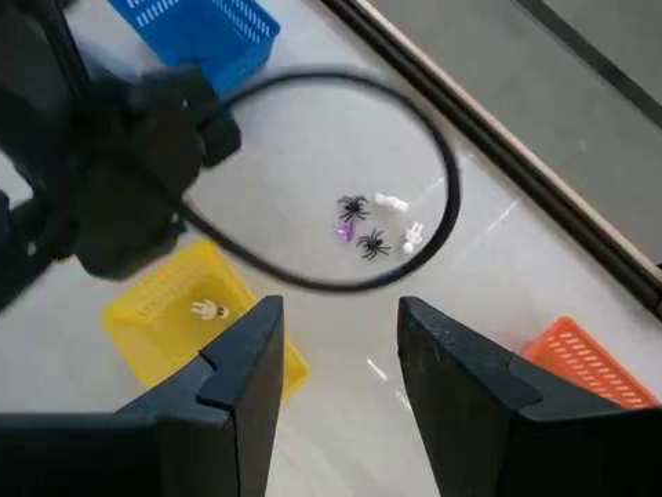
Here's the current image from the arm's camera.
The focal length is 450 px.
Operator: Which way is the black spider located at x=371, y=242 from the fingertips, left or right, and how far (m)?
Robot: Right: 0.05 m.
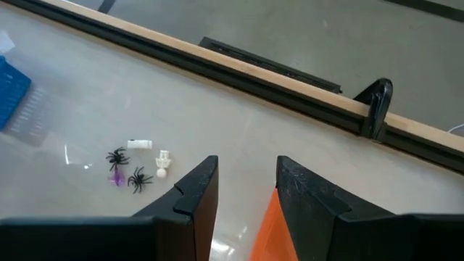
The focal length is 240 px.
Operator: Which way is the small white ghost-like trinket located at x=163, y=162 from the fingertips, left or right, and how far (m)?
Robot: Left: 0.10 m.
